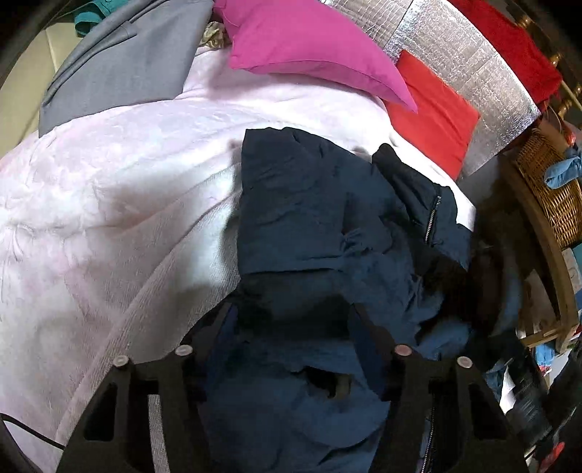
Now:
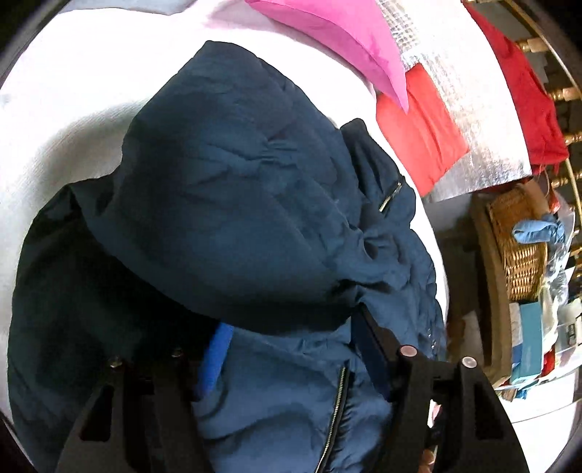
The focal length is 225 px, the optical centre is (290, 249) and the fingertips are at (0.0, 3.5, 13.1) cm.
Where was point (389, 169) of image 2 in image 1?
[427, 188]
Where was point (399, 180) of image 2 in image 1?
[438, 194]
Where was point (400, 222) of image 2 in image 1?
[447, 226]
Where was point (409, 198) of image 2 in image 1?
[449, 199]
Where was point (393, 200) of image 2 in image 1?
[438, 211]
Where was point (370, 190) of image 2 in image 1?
[417, 213]
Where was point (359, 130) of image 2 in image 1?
[392, 161]
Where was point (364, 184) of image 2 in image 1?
[411, 209]
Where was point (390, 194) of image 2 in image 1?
[433, 208]
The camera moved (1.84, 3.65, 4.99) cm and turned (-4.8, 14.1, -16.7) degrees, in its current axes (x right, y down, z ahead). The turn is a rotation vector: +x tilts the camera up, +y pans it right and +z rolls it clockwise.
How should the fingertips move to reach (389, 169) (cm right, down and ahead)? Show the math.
Same point in image 1: (427, 188)
Lens distortion: too large to triangulate
Estimated depth ≈ 23.6 cm
Right of the camera ≈ 11.7 cm
Down from the camera ≈ -9.5 cm
From the fingertips = (right, down, depth) − fingertips = (11.7, -9.5, 23.6) − (0.0, 3.5, 13.1) = (11.7, -13.0, 10.5) cm
Is that point where the fingertips would close? no
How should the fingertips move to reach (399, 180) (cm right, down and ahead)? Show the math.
Same point in image 1: (438, 194)
Lens distortion: too large to triangulate
Estimated depth ≈ 24.6 cm
Right of the camera ≈ 13.5 cm
Down from the camera ≈ -8.6 cm
From the fingertips = (right, down, depth) − fingertips = (13.5, -8.6, 24.6) − (0.0, 3.5, 13.1) = (13.5, -12.1, 11.5) cm
Is that point where the fingertips would close? no
